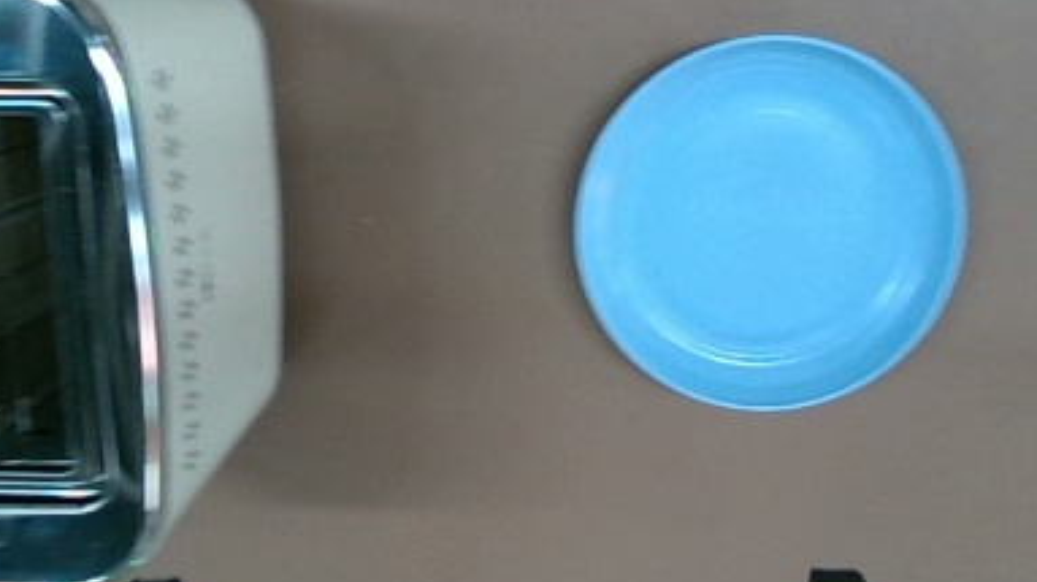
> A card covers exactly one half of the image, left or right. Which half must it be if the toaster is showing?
right
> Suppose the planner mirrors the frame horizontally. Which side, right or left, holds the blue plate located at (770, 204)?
left
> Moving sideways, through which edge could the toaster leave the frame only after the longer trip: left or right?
right
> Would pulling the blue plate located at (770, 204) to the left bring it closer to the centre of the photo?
yes
